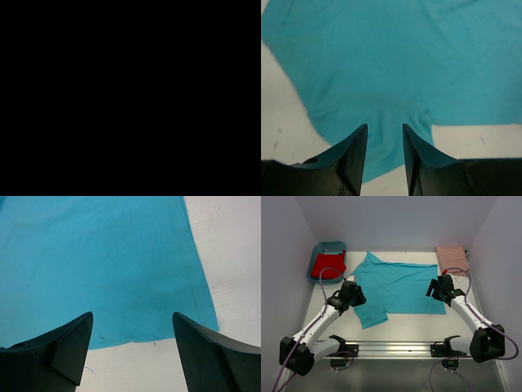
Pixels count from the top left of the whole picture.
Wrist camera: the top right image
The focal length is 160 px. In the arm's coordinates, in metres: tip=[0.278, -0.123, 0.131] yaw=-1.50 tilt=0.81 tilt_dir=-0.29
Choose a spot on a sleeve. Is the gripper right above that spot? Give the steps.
Sleeve: at (383, 122)
Going straight down, the gripper lands at: (363, 108)
Gap right in the image ≈ 0.035 m
Gap up in the image ≈ -0.027 m
Image right, in the arm's axes = (cos(yaw), sin(yaw)) = (cos(-1.50), sin(-1.50)) = (0.071, -0.997)
Image up, in the arm's axes = (-sin(yaw), cos(yaw)) = (0.997, 0.071)
Move = gap right · image right + gap up · image up = 0.035 · (0.071, -0.997) + (-0.027) · (0.997, 0.071) = (-0.024, -0.037) m
Target = tip + move = (0.278, -0.123) + (-0.024, -0.037) = (0.254, -0.160) m
Length of the move = √((-0.024)² + (-0.037)²) = 0.044 m
Lined up (within 0.02 m)? 0.044 ≥ 0.02, so no
